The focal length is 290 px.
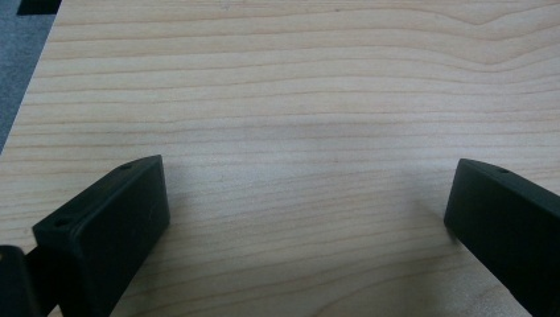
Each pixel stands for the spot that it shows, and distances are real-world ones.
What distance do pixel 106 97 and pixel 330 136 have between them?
0.316 feet

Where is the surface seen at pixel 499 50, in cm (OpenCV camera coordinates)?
(10.3, -5.0, 13.2)

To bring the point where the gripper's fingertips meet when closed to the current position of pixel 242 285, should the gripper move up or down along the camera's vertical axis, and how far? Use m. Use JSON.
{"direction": "down", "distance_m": 0.035}

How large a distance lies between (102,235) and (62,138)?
78 mm

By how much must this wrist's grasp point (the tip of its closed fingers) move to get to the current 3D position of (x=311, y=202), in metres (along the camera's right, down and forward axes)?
(0.001, 0.010, -0.009)

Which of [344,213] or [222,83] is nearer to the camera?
[344,213]

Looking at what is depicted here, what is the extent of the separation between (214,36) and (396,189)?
0.11m

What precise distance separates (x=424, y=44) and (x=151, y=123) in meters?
0.13

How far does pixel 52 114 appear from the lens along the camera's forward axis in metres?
0.12

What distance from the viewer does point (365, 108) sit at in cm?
11.9

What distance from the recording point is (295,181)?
10.7 cm

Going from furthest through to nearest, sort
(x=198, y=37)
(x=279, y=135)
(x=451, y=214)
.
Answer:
(x=198, y=37) → (x=279, y=135) → (x=451, y=214)

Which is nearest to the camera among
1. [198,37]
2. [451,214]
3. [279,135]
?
[451,214]

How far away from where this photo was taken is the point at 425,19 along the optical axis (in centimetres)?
14.0

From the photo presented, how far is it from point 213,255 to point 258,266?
0.051ft

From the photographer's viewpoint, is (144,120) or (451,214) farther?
(144,120)

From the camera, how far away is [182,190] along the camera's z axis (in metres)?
0.10

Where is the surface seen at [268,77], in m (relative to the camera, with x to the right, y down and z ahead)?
(-0.004, -0.035, 0.125)

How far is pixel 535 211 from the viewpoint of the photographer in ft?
0.20

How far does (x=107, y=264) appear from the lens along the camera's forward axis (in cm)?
6.0

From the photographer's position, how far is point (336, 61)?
12.9 centimetres

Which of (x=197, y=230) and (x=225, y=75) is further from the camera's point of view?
(x=225, y=75)

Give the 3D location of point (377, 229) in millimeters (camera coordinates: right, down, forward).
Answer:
(35, 25, 100)

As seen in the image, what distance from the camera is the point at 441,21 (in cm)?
14.0

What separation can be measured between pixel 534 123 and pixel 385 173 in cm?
6.8

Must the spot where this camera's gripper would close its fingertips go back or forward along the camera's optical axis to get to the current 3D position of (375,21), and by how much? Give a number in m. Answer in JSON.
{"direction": "forward", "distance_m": 0.026}

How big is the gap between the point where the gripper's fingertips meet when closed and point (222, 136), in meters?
0.04
